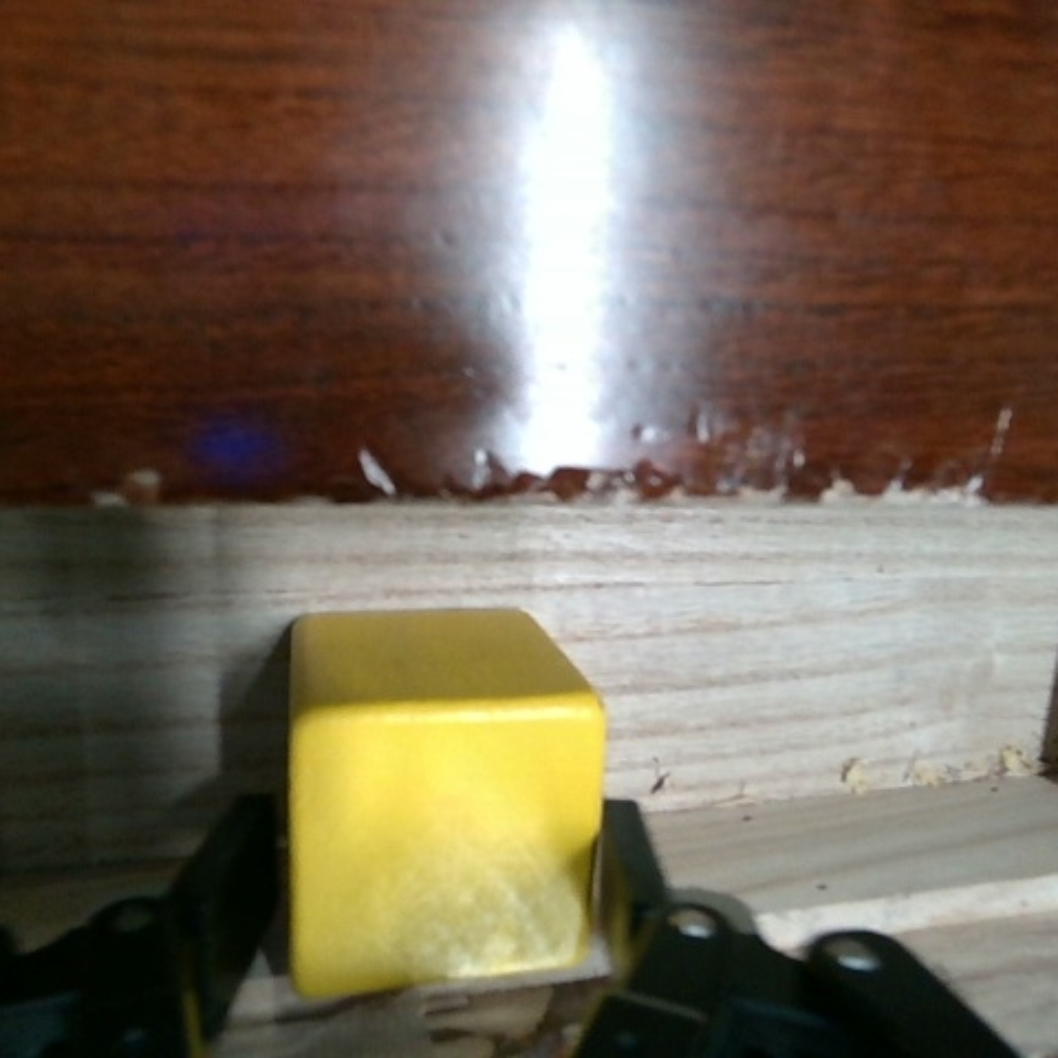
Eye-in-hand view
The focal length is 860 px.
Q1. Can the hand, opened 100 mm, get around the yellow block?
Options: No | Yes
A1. Yes

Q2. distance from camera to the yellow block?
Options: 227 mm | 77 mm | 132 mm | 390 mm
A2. 132 mm

